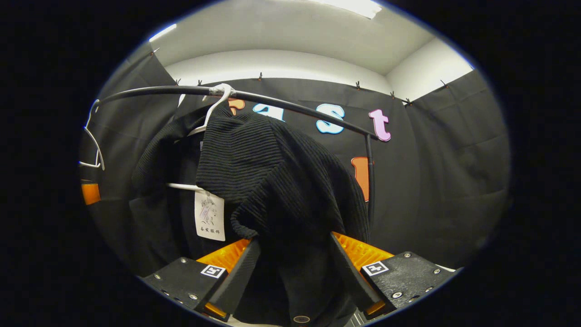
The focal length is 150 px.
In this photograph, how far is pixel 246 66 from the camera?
57.63 inches

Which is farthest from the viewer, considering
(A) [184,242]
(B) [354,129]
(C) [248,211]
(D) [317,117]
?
(B) [354,129]

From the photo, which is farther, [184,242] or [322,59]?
[322,59]

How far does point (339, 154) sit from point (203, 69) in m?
2.27

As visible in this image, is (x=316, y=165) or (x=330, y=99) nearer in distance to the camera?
(x=316, y=165)

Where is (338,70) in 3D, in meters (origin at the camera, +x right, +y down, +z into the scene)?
(0.684, -1.615, 1.630)

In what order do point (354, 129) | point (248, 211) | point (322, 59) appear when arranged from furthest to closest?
point (322, 59), point (354, 129), point (248, 211)

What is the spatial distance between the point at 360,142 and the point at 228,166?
34.85 inches

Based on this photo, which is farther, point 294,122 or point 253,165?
point 294,122

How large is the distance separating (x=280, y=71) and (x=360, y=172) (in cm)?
172.9

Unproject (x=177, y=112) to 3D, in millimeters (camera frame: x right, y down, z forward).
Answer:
(-942, -502, 837)

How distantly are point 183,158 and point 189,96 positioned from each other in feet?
3.92

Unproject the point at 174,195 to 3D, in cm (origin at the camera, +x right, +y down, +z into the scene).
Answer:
(-19.4, 5.5, 17.7)

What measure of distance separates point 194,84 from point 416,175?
6.827ft

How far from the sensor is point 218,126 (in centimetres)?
13.7

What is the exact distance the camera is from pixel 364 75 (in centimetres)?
166.4

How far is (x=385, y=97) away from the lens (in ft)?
3.14

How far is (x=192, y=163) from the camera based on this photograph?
18.5cm

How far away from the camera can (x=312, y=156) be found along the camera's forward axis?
133 mm

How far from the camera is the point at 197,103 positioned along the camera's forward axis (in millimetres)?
865

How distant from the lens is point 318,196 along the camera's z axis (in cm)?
13.5

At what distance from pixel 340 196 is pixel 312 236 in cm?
5.7

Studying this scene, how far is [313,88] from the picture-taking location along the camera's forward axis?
3.029ft
